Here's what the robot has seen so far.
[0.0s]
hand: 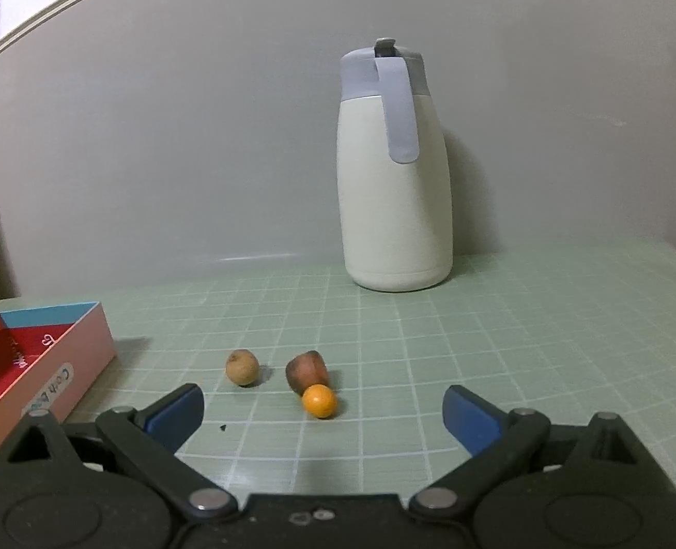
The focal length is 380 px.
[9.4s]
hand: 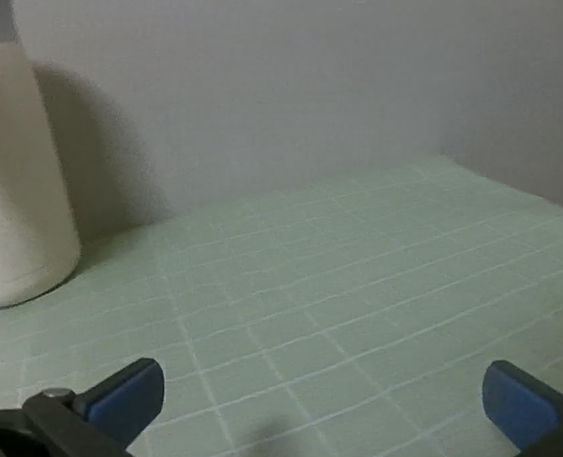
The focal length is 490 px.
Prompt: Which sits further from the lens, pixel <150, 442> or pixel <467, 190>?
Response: Pixel <467, 190>.

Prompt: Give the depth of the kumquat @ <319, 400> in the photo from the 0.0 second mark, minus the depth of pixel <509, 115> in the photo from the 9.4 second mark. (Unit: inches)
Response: -16.3 in.

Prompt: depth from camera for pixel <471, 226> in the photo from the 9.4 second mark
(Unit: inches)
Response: 15.5 in.

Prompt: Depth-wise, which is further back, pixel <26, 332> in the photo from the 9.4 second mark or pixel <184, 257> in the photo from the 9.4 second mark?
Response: Pixel <184, 257> in the photo from the 9.4 second mark.

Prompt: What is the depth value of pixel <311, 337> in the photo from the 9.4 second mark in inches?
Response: 11.0 in.

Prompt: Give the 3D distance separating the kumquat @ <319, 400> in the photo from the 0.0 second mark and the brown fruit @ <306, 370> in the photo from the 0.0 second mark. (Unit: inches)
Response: 0.9 in.

